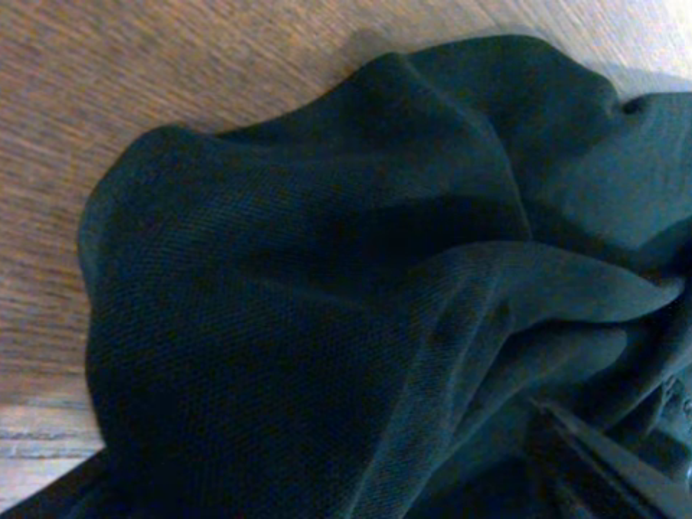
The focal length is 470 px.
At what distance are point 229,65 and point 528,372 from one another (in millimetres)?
138

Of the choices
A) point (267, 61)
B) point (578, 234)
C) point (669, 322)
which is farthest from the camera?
point (669, 322)

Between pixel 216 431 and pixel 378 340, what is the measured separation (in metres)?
0.034

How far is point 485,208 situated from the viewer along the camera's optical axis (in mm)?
144

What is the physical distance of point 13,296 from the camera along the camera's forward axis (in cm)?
9.4

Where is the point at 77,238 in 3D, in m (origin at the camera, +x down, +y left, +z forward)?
(-0.004, 0.055, 0.098)

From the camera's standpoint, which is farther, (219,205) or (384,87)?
(384,87)

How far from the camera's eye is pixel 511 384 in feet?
0.522

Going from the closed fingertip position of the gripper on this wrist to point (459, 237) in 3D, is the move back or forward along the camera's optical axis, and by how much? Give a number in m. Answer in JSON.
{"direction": "forward", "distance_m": 0.044}

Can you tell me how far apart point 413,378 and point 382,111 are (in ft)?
0.238

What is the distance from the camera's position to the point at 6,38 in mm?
88

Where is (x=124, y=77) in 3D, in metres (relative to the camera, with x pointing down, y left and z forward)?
(-0.039, 0.047, 0.101)

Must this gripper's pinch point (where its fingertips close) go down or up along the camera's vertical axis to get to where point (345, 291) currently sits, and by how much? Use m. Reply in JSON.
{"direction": "up", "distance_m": 0.027}

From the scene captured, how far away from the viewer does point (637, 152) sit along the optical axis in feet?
0.704

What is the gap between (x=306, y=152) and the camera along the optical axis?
116 mm

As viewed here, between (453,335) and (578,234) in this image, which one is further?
(578,234)

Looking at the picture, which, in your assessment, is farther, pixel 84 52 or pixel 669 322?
pixel 669 322

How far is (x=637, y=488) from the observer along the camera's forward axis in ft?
0.194

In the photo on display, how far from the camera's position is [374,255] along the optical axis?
0.393 ft

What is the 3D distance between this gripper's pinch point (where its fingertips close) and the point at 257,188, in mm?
53

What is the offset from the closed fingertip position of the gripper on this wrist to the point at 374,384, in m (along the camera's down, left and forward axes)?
(-0.011, -0.003, -0.008)

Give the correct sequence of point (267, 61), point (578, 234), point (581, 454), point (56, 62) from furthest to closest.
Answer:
point (578, 234)
point (267, 61)
point (56, 62)
point (581, 454)

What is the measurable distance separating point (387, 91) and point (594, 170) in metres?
0.117

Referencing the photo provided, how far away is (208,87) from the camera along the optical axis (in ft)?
0.365

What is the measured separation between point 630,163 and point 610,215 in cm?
2.6

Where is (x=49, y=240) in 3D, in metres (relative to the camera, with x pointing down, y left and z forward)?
(-0.004, 0.060, 0.096)
